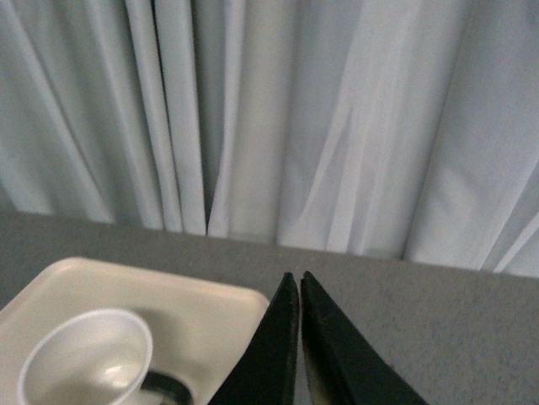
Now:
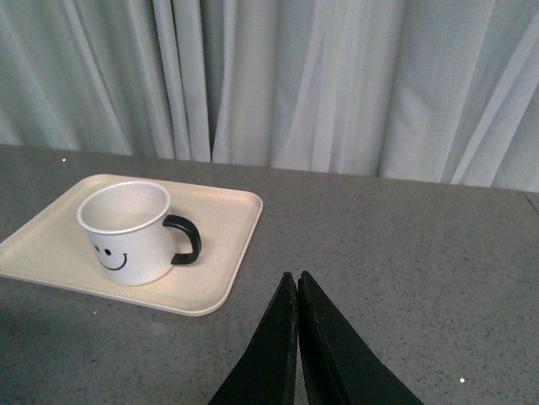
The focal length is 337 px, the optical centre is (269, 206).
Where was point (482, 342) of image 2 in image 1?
out of view
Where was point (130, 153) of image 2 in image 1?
[111, 220]
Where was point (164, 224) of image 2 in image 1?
[143, 389]
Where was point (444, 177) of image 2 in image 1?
[485, 263]
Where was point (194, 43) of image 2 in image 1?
[188, 108]
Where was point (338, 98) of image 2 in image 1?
[364, 175]
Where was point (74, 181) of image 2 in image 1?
[39, 264]
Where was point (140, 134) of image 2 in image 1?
[122, 200]
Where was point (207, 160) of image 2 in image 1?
[202, 233]
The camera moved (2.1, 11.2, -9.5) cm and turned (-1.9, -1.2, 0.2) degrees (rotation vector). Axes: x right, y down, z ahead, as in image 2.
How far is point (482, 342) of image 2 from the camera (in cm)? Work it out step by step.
Match in image 1: out of view, so can't triangulate
Estimated depth ~ 32.3 cm
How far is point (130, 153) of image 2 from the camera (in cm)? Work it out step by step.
Match in image 1: (111, 220)
Lens distortion: small
With the camera's turn undone = (111, 220) rotated by (1.9, 1.2, -0.2) degrees = (120, 209)
Disparity in y = 209 - 153 = 56 px
Pixels from centre = 209 - 206 = 3 px
Depth = (focal length * move down - pixels from centre * move ahead) / disparity = (337 * 11.2 - 3 * (-9.5)) / 56 = (3774.4 - (-28.5)) / 56 = 3802.9 / 56 = 67.9 cm
